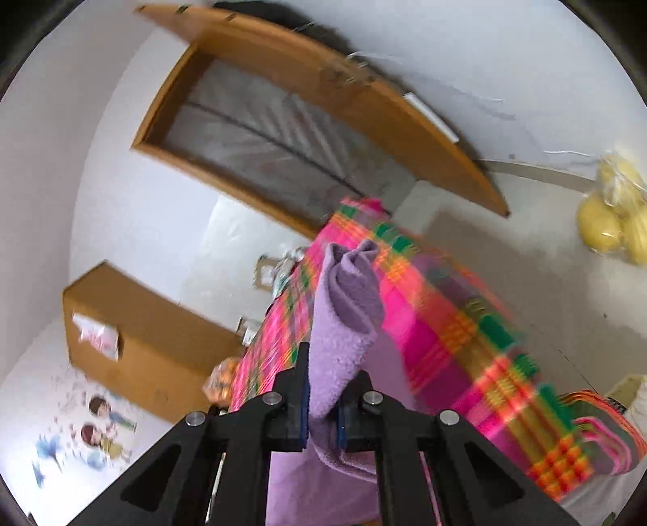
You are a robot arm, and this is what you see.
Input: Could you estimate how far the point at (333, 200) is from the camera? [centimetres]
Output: 180.8
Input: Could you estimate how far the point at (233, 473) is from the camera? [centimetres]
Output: 4.5
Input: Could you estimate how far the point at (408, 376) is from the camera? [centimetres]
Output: 19.4
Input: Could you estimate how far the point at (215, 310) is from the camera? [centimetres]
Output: 180.8
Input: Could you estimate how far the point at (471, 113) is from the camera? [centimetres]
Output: 66.8
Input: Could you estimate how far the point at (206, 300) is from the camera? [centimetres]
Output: 176.1
